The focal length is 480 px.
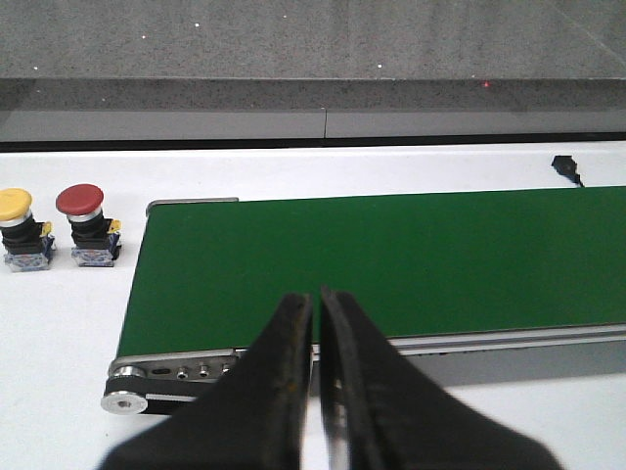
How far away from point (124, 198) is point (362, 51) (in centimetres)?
33.7

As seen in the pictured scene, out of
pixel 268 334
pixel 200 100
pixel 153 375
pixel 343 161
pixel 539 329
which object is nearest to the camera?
pixel 268 334

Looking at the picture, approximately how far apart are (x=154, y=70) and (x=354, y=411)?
1.795ft

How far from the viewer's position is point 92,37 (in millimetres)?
605

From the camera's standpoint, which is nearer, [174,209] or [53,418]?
[53,418]

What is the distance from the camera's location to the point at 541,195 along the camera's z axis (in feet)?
1.478

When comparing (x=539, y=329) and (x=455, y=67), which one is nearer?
(x=539, y=329)

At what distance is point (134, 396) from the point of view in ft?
0.971

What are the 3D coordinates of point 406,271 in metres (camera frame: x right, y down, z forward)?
(0.072, 0.046, 0.376)

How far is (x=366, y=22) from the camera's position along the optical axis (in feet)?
2.236

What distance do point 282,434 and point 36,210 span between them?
536 mm

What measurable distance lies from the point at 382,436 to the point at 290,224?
35.0 cm

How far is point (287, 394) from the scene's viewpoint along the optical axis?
71 mm

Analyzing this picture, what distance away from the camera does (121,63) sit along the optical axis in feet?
1.830

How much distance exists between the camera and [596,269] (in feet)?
1.255

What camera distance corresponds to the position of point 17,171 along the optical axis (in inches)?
22.00

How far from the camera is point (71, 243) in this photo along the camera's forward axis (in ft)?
1.572

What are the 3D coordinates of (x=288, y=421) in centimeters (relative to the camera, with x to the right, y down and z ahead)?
(-0.4, 2.8, 6.6)

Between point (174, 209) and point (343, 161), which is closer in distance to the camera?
point (174, 209)

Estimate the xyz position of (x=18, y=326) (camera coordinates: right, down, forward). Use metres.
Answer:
(-0.248, 0.095, 0.405)

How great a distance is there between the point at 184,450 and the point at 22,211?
1.380 ft

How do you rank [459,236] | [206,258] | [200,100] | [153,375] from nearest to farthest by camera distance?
[153,375], [206,258], [459,236], [200,100]

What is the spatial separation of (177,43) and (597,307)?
1.743 feet
